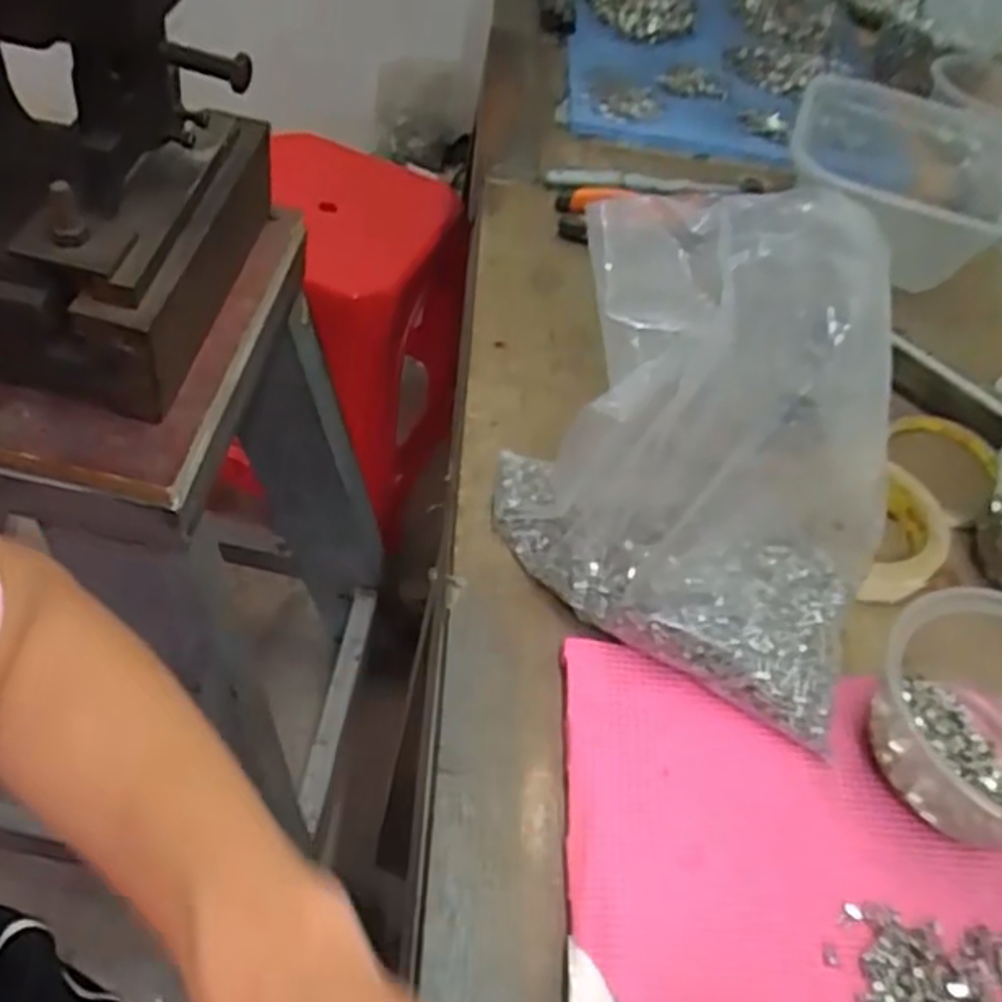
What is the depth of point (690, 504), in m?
0.363
